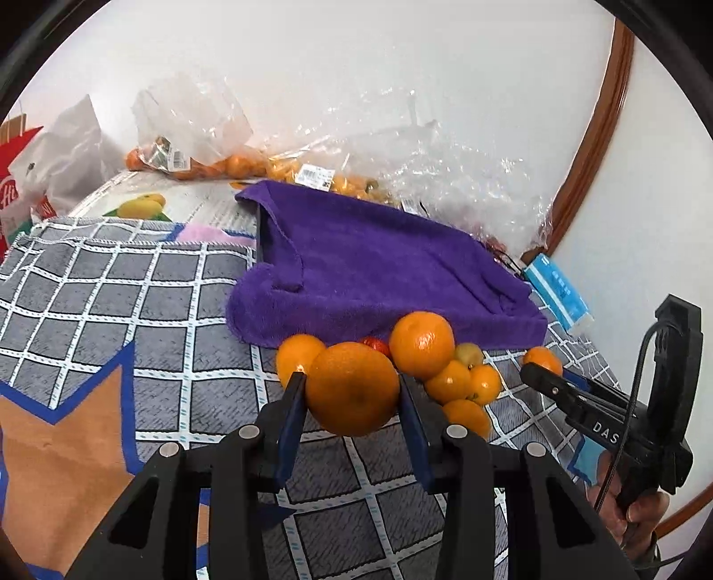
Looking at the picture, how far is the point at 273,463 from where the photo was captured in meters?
0.066

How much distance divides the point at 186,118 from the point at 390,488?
0.383 metres

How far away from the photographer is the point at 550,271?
0.412 m

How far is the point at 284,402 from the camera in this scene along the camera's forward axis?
9.0 centimetres

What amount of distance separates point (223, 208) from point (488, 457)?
32.8 centimetres

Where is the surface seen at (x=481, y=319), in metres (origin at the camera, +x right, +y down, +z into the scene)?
(0.112, 0.008, 0.220)

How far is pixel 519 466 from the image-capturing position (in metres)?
0.061

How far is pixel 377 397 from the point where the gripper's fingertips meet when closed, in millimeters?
32

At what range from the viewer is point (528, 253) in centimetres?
67.6

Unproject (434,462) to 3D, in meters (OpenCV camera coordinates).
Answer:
(0.023, 0.043, 0.067)

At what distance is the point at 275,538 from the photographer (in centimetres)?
8.3

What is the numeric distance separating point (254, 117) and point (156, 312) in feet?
1.331

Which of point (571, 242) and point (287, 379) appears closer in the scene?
point (287, 379)

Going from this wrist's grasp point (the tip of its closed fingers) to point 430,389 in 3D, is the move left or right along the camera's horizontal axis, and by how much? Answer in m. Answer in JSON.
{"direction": "right", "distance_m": 0.052}

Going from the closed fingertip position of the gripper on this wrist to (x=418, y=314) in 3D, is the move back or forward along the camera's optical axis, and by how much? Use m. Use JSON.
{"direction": "forward", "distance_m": 0.041}

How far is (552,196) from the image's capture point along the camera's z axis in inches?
22.45

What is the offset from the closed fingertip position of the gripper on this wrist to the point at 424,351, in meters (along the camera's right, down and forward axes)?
(0.043, -0.010, 0.027)

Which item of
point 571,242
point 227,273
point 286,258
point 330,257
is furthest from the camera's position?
point 571,242

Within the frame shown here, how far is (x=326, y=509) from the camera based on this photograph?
10.1 centimetres

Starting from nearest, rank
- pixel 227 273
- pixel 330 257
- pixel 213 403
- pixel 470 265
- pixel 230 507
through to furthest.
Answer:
pixel 230 507 → pixel 213 403 → pixel 227 273 → pixel 330 257 → pixel 470 265

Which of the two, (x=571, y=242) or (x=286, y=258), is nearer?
(x=286, y=258)

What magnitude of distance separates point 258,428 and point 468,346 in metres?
0.182

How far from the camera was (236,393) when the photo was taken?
13.2 centimetres

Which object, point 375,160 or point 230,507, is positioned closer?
point 230,507

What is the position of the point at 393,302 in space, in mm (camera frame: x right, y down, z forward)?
(36, -7, 245)

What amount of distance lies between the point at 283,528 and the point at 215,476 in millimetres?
62

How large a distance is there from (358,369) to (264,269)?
0.092 m
